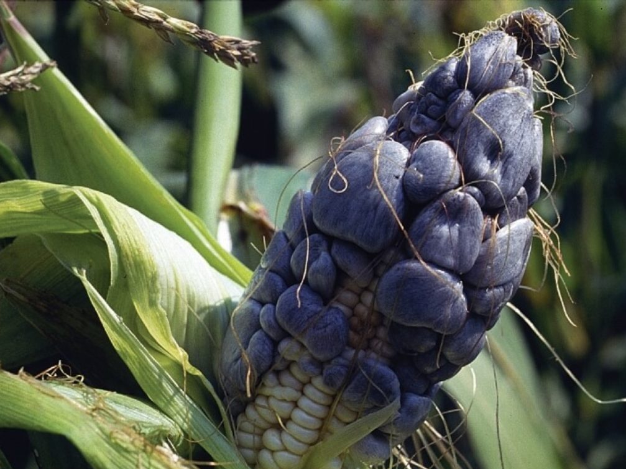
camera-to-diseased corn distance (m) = 0.513
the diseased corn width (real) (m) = 0.083
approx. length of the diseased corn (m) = 0.190
